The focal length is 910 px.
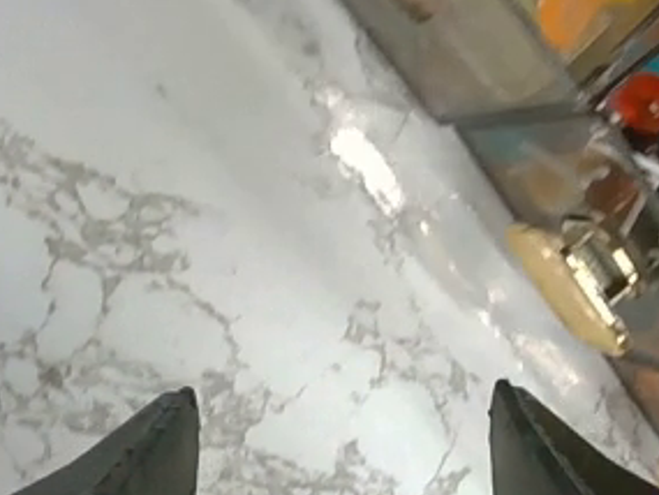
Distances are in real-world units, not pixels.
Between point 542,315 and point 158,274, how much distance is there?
106 mm

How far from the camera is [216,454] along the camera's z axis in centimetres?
22.7

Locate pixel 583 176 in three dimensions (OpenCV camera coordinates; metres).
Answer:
(0.056, -0.015, 0.200)

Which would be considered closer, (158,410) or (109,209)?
(158,410)

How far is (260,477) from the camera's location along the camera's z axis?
231 mm

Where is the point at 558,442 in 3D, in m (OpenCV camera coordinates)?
(0.029, 0.025, 0.113)

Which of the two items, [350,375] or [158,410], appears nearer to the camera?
[158,410]

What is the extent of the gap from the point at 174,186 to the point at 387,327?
0.216ft

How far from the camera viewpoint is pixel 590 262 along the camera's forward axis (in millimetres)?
207

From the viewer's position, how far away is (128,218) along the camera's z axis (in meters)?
0.22

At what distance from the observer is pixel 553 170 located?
0.685 ft

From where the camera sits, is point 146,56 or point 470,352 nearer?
point 146,56

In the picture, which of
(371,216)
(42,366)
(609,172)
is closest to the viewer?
(609,172)

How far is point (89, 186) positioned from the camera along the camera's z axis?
0.698ft

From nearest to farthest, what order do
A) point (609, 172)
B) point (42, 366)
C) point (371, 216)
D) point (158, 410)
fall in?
1. point (158, 410)
2. point (609, 172)
3. point (42, 366)
4. point (371, 216)

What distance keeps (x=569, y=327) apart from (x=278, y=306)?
2.84 inches

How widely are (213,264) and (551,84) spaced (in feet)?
0.30

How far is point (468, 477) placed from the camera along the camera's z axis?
249 mm

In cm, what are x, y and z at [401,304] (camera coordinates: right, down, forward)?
(1.9, 1.5, 23.8)

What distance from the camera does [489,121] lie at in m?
0.21

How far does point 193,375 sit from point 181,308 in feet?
0.06

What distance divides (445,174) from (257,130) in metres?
0.05

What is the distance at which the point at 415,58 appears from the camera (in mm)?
214
